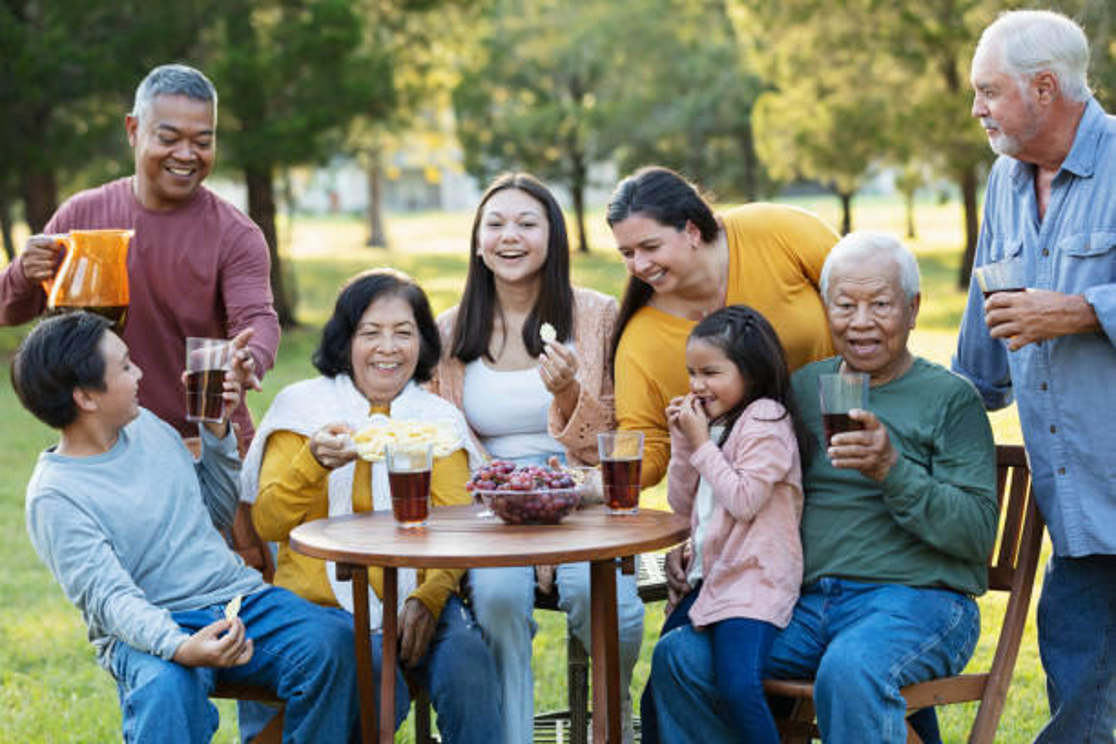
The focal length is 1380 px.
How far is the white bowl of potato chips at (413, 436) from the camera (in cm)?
362.3
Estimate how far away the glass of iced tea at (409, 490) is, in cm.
357.2
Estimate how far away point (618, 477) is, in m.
3.680
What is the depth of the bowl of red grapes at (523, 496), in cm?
361.9
